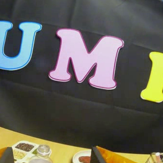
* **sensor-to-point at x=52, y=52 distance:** 78.9 cm
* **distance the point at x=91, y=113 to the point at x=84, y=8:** 64.8 cm
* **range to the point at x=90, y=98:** 79.5 cm
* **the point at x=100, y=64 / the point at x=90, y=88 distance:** 14.7 cm
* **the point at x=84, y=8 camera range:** 78.8 cm
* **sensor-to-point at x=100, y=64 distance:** 79.0 cm
